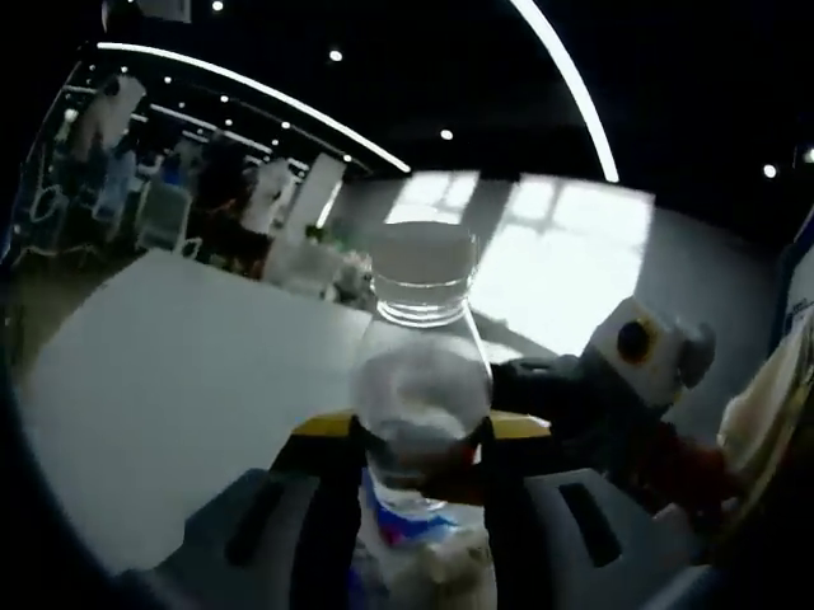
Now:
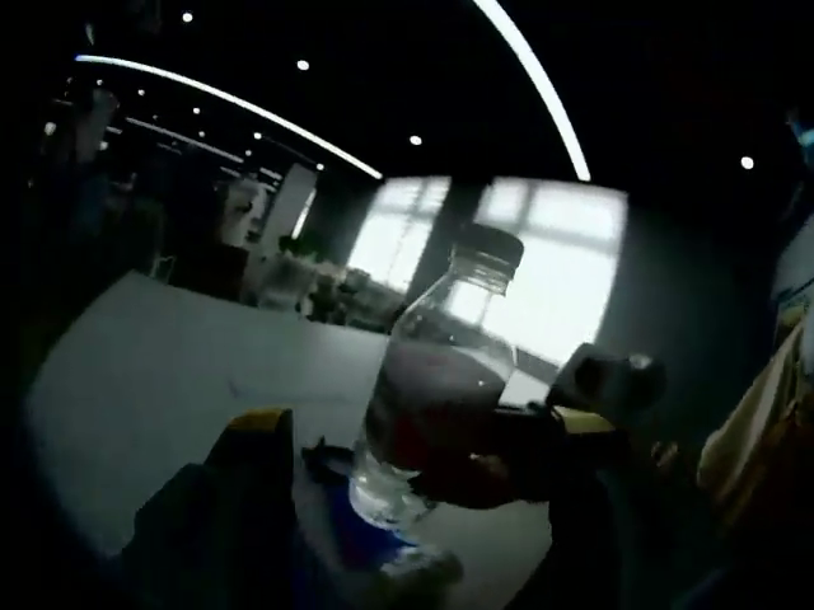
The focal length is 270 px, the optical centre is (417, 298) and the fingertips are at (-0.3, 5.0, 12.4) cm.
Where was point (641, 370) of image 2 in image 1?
[693, 339]
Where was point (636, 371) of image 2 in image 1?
[688, 340]
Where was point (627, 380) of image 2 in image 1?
[678, 347]
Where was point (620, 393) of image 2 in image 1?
[670, 358]
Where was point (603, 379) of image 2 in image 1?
[652, 343]
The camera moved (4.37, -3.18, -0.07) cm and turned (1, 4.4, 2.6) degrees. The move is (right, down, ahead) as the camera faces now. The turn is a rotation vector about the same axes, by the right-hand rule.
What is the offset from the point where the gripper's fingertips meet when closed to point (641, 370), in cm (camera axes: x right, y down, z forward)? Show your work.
In image 1: (693, 339)
Lens distortion: too large to triangulate
Depth ≈ 13.6 cm
Right of the camera ≈ 15.8 cm
Down from the camera ≈ 5.1 cm
Offset = (right, down, depth) − fingertips = (15.8, 5.1, 13.6) − (-0.3, 5.0, 12.4) = (16.1, 0.1, 1.2) cm
Is that point where the fingertips would close? no
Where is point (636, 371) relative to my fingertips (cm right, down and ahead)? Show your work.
In image 1: (688, 340)
Lens distortion: too large to triangulate
Depth ≈ 13.6 cm
Right of the camera ≈ 15.2 cm
Down from the camera ≈ 5.1 cm
Offset = (right, down, depth) − fingertips = (15.2, 5.1, 13.6) − (-0.3, 5.0, 12.4) = (15.5, 0.1, 1.2) cm
Is that point where the fingertips would close? no
